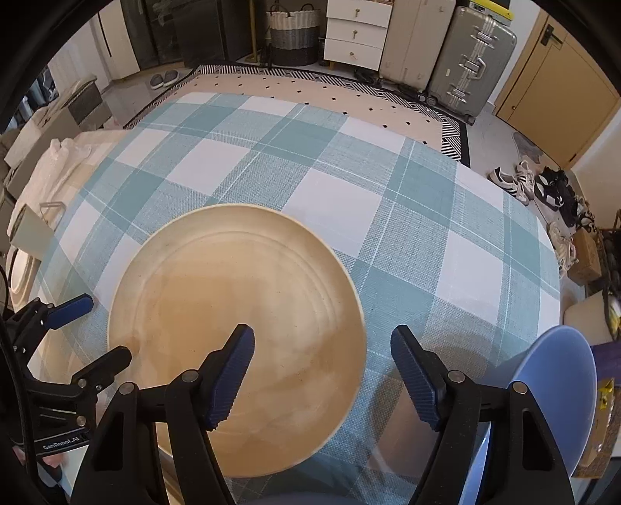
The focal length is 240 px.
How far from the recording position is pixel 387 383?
160mm

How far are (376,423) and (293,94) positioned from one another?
1.388 meters

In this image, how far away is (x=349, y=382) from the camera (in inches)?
5.51

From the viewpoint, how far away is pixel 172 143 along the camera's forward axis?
0.239 metres

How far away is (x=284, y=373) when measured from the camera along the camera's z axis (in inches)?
6.22

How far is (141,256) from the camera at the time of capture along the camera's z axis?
0.160 metres

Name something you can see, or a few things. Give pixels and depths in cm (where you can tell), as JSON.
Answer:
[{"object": "blue bowl", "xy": [559, 392]}, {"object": "cream plate", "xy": [278, 310], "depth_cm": 17.3}]

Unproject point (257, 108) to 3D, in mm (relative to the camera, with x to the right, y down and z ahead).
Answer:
(-89, -222, 266)

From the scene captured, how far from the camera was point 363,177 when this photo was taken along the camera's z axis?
0.227m

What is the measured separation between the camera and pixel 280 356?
0.534ft

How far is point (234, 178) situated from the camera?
21.8 cm

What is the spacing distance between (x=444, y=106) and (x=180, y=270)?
1.593 m

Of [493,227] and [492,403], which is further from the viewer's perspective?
[493,227]

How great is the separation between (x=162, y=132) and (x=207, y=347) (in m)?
0.314

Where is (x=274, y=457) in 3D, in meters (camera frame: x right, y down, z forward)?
(-0.032, 0.125, 0.121)

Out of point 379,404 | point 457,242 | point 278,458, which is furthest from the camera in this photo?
point 457,242

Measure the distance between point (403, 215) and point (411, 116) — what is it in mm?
1181

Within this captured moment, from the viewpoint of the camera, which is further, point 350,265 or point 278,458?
point 350,265
